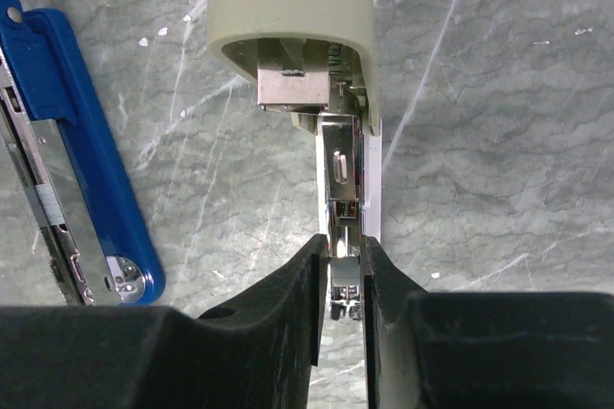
Taken left-right from the claw, the blue stapler located at 46,111 is located 130 mm left.
The forward offset of the blue stapler located at 46,111 from the gripper's fingertips along the approach axis is 51 mm.
